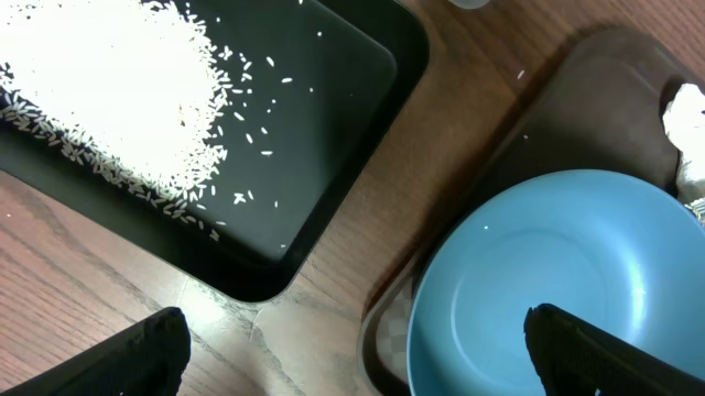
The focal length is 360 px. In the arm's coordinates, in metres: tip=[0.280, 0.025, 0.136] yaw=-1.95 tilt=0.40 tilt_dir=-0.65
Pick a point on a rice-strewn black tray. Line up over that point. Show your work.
Rice-strewn black tray: pixel (360, 62)
Spot straight below the gripper: (329, 234)
Error right in the image ≈ 0.019 m
Error up in the image ≈ 0.112 m
Image right, in the arm's axes = (cos(yaw), sin(yaw)) = (cos(-1.95), sin(-1.95)) = (-0.370, -0.929)
Image up, in the arm's axes = (-sin(yaw), cos(yaw)) = (0.929, -0.370)
Move = error right × image right + error up × image up = 0.019 × (-0.370, -0.929) + 0.112 × (0.929, -0.370) = (0.097, -0.059) m
Goal = tip + move = (0.280, 0.025) + (0.097, -0.059) = (0.377, -0.034) m
Distance to move = √(0.097² + (-0.059)²) = 0.114 m
Lined up before moving (within 0.02 m)? 0.114 ≥ 0.02, so no
